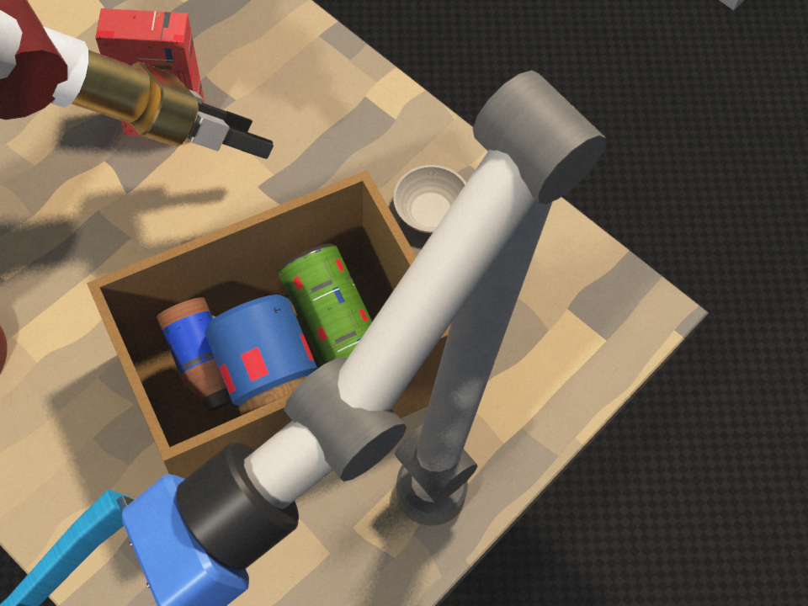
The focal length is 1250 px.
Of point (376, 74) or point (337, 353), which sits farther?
point (376, 74)

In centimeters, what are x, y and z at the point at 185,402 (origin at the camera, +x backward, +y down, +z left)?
(-132.9, 10.6, 23.3)

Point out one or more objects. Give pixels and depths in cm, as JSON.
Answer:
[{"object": "bowl", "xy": [427, 195], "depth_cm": 145.2}, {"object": "bottle", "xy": [194, 351], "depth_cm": 122.2}]

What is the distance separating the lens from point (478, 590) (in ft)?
6.454

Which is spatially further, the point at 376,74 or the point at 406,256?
the point at 376,74

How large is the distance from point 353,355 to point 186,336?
0.460 metres

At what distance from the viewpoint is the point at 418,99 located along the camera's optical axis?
1.516m

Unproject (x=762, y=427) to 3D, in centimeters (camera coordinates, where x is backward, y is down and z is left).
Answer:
(-210.5, 20.9, -60.4)

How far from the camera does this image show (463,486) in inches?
49.78

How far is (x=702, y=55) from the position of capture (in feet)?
8.032

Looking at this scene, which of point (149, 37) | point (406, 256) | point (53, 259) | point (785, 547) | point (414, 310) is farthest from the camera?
point (785, 547)

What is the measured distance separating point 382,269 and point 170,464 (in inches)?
13.08

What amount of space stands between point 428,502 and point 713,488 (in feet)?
3.082

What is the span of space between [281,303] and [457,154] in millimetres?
384

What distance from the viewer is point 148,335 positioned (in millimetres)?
1329

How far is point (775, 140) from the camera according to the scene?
2365 millimetres

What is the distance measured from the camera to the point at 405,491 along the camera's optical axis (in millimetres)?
1260

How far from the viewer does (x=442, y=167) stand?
1438 millimetres
